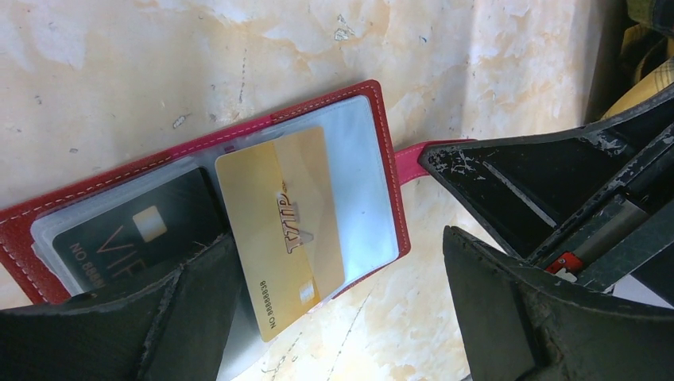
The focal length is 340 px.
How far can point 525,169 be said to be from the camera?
0.535 ft

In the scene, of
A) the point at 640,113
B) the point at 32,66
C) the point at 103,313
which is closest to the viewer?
the point at 103,313

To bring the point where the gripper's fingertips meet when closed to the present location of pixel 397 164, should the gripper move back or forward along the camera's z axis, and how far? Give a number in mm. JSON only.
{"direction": "forward", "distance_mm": 46}

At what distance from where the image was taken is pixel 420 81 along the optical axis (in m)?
0.203

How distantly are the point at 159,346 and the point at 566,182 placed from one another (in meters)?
0.164

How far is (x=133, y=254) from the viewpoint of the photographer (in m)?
0.121

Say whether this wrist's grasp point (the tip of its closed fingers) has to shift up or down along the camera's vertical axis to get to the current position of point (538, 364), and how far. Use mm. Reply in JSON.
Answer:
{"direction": "down", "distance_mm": 19}

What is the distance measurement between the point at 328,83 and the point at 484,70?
0.130m

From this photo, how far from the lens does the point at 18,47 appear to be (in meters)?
0.103

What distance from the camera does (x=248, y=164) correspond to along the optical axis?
131 mm

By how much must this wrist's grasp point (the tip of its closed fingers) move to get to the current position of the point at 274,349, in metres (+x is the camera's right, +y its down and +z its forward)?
(-0.036, 0.065, 0.031)

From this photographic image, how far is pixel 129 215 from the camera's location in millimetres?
118

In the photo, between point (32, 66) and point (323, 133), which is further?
point (323, 133)

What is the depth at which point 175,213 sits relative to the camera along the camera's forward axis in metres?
0.126

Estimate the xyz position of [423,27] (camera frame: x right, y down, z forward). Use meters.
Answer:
(0.046, -0.094, 0.196)

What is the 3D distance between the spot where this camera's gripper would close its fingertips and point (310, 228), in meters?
0.015

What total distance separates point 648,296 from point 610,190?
0.050 m

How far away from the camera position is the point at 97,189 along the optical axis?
119 mm

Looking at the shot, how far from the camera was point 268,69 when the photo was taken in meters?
0.148

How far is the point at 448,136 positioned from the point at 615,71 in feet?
0.926

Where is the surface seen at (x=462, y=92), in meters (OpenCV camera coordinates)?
(0.079, -0.065, 0.228)

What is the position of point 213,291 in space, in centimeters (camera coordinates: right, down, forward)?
(-4.3, 3.4, 11.3)

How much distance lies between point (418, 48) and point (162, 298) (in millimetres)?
180

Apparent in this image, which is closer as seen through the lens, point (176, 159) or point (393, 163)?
point (176, 159)

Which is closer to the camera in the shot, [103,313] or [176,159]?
[103,313]

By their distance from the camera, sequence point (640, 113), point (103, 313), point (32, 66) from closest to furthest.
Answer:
point (103, 313)
point (32, 66)
point (640, 113)

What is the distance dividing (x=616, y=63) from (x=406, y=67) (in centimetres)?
31.3
